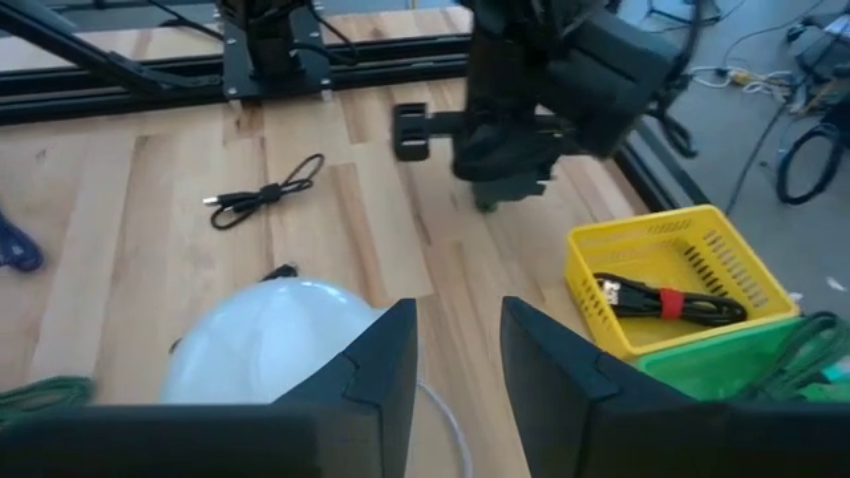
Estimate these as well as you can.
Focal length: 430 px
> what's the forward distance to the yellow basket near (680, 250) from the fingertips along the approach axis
approximately 29 cm
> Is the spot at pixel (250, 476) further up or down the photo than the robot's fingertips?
down
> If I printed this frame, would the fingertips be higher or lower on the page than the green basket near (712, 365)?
higher
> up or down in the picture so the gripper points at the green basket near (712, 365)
down
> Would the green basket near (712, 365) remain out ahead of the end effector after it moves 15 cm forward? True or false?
true
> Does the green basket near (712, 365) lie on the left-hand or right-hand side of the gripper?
right
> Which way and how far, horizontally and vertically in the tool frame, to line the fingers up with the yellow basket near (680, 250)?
right by 24 cm and down by 10 cm
